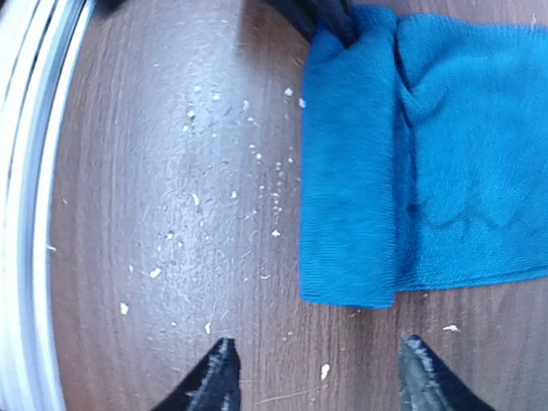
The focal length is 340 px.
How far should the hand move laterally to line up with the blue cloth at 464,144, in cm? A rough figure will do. right 7 centimeters
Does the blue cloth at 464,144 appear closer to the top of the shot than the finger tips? yes
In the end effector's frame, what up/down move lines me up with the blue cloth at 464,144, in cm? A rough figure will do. up 4 centimeters
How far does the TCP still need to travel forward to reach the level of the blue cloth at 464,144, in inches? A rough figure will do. 3 inches
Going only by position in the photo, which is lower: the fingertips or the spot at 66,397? the spot at 66,397
